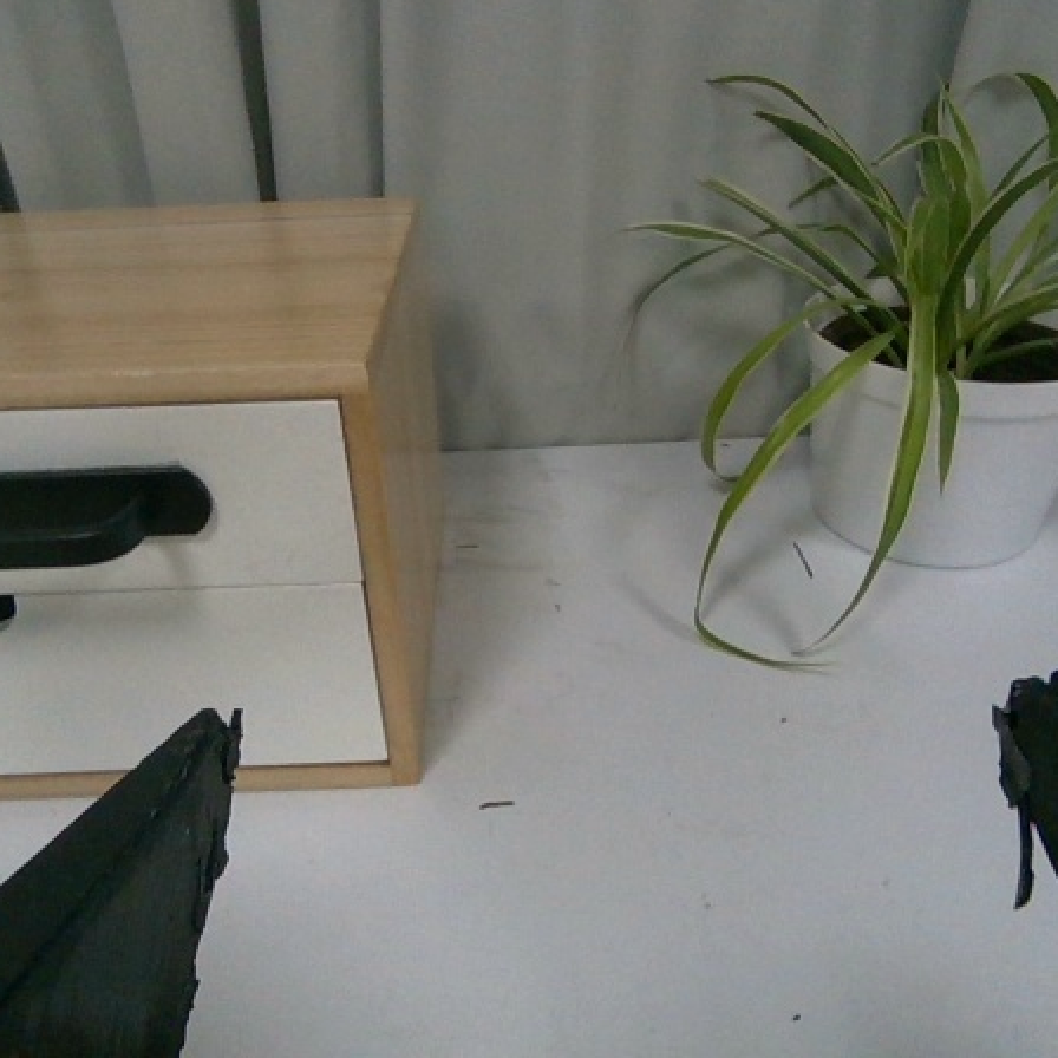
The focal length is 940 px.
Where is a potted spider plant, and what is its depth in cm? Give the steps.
Position in the image: (976, 360)
Edge pixels: (944, 87), (953, 566)
Size in the image = sqrt((953 - 944)**2 + (566 - 87)**2) = 479 px
Physical size ~ 30.1 cm
Distance = focal length * physical size / size in the image = 940 * 30.1 / 479 = 59.1 cm
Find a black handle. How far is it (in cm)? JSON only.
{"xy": [5, 520], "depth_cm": 32.7}
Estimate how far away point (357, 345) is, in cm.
34.4
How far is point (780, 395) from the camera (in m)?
0.726
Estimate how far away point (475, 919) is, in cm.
38.9
